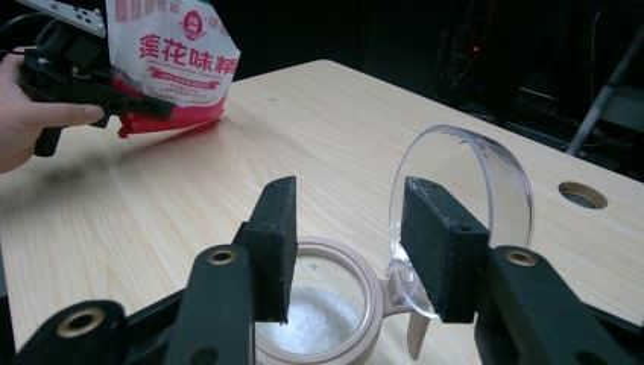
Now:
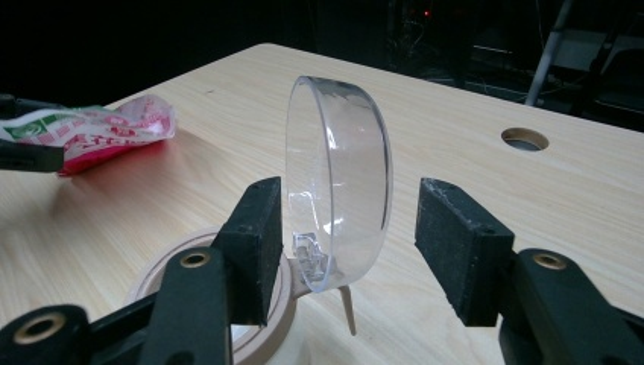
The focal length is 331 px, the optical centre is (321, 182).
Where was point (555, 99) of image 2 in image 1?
[598, 153]
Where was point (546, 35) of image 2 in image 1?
[597, 88]
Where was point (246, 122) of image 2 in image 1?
[307, 134]
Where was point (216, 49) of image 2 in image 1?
[269, 55]
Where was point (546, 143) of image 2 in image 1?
[604, 203]
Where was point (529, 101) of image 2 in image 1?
[570, 151]
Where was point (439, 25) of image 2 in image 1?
[487, 62]
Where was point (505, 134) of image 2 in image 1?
[561, 186]
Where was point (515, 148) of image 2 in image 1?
[572, 202]
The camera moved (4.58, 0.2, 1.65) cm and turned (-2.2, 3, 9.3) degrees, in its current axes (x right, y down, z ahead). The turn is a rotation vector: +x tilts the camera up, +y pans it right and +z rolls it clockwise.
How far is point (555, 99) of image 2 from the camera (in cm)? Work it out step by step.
Same point in image 1: (598, 153)
Lens distortion: small
Corrected for the turn = (598, 153) rotated by (2.2, -3, -9.3) degrees = (563, 100)
Shift in x = 563 - 555 = 8 px, too small to triangulate
Depth ~ 160.6 cm
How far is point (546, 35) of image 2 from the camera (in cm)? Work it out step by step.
Same point in image 1: (597, 88)
Lens distortion: small
Corrected for the turn = (597, 88) rotated by (2.2, -3, -9.3) degrees = (553, 37)
Shift in x = 553 - 546 = 7 px, too small to triangulate
Depth ~ 150.4 cm
